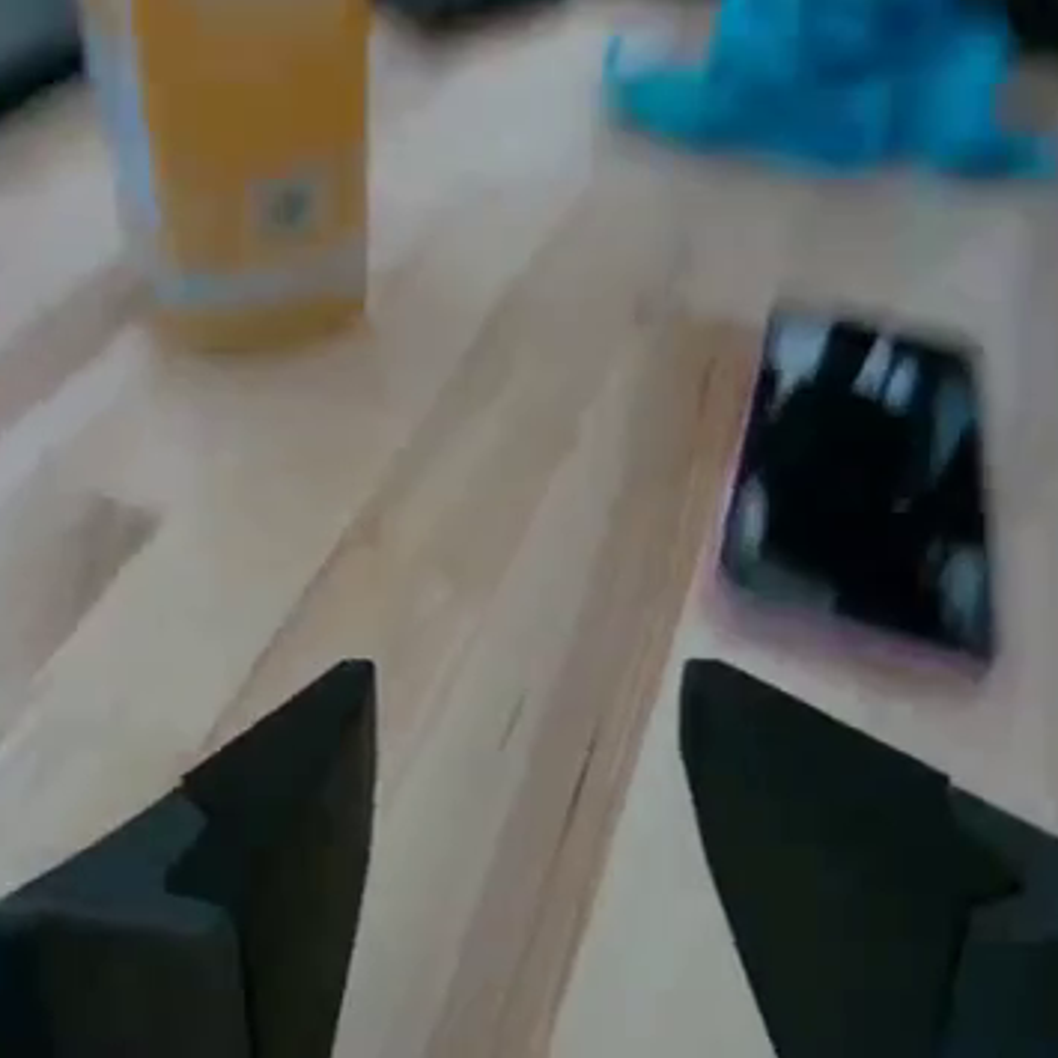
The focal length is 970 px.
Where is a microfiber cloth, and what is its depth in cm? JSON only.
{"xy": [841, 81], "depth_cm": 47.5}
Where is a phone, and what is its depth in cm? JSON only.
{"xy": [856, 537], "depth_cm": 28.0}
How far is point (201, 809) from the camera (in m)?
0.069
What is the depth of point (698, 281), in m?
0.384
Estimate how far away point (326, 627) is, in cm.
25.4
